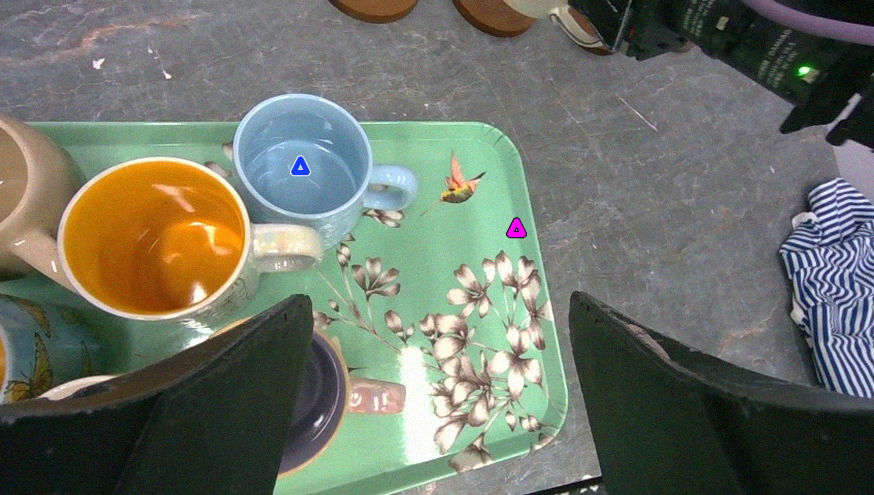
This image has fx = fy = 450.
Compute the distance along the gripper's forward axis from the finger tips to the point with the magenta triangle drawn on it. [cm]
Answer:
21.6
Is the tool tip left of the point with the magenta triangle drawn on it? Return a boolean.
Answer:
True
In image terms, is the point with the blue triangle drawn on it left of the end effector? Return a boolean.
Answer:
True
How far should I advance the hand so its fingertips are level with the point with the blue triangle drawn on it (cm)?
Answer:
21.4
